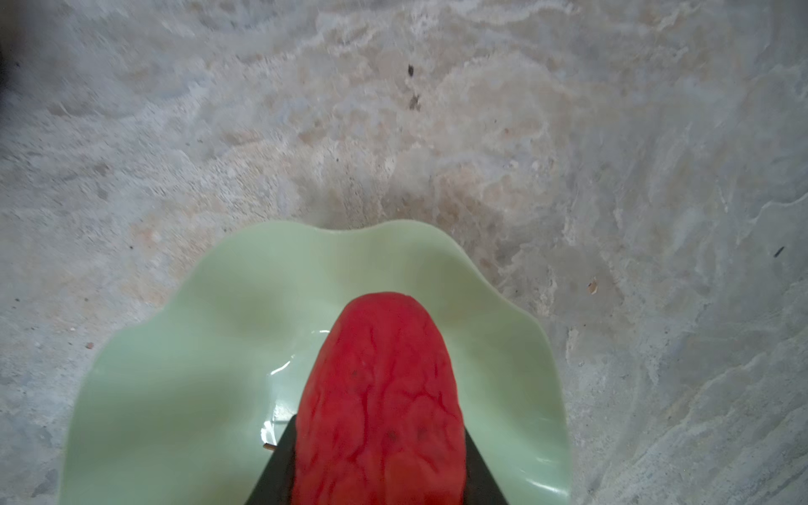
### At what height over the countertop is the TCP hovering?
94 mm

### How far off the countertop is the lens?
185 mm

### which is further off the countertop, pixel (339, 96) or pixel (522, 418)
Pixel (522, 418)

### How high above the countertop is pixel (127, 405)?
50 mm

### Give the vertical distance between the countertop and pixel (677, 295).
0 mm

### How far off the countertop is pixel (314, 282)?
37 mm

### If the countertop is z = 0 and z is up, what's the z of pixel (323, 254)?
51 mm

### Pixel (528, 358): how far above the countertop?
52 mm

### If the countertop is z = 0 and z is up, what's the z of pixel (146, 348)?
54 mm

